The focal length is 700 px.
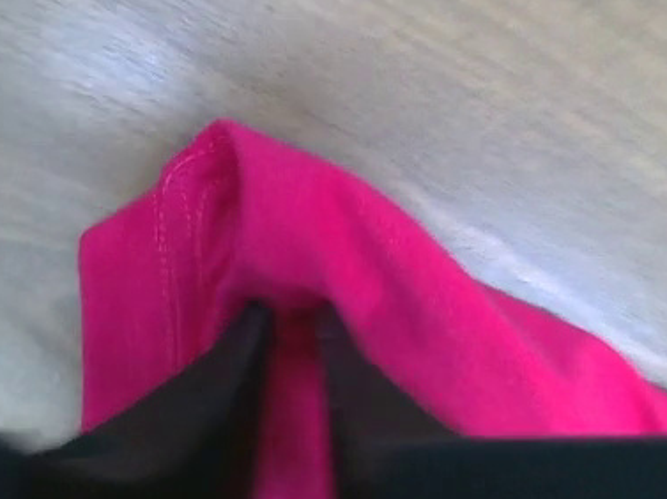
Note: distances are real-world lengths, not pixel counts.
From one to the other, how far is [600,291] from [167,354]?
0.340ft

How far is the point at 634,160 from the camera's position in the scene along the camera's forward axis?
0.545 feet

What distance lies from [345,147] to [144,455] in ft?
0.316

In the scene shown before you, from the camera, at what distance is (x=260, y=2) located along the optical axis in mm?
146

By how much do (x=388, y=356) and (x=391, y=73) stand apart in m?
0.063

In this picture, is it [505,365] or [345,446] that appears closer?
[345,446]

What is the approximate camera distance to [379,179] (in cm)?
15.6

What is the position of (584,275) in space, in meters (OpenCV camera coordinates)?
(0.061, 0.006, 0.168)

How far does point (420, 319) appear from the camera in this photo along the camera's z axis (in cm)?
15.6

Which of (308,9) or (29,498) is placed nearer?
(29,498)

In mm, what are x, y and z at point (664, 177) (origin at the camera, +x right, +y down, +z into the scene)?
(80, -17, 168)

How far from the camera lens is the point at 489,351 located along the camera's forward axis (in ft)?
0.521

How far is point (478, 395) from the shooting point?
160 mm

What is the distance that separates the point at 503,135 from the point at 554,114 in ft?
0.044

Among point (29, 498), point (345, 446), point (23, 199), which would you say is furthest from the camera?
point (23, 199)

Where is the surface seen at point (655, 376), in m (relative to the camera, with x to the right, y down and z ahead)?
(0.081, 0.032, 0.176)

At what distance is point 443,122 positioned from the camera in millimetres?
157

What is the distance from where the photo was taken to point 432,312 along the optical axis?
155 mm

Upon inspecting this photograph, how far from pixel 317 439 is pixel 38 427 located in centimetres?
6.2

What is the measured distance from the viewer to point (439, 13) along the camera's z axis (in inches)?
6.01

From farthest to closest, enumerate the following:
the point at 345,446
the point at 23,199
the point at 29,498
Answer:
the point at 23,199 > the point at 345,446 > the point at 29,498

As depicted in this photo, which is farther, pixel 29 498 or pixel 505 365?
pixel 505 365
